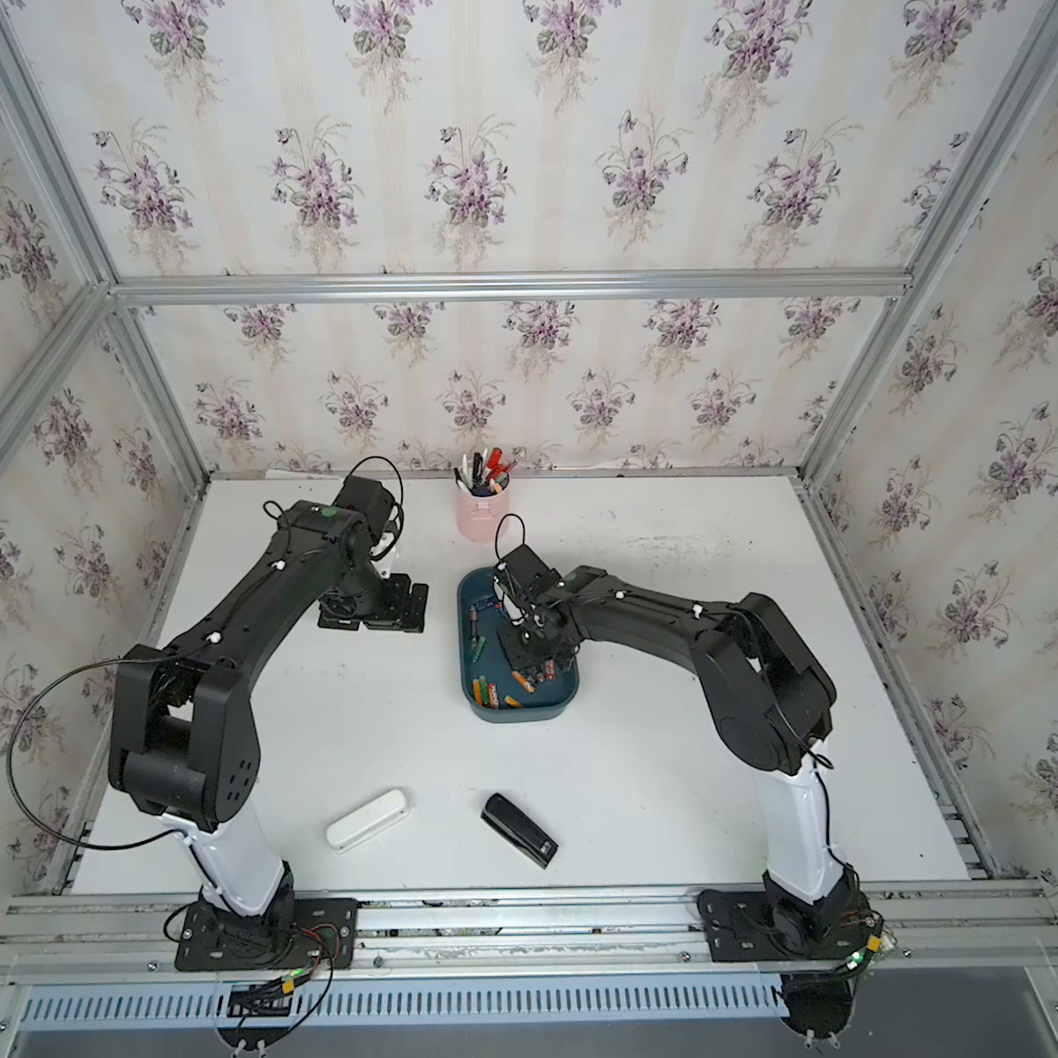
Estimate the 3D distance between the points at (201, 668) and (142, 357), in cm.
75.2
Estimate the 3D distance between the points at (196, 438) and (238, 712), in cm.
86.7
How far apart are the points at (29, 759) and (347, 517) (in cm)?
56.0
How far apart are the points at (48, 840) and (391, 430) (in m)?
0.796
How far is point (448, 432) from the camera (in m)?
1.207
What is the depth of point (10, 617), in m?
0.786
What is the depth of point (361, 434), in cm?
120.6
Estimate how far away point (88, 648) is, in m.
0.947
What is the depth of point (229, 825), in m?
0.499
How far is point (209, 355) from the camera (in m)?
1.063
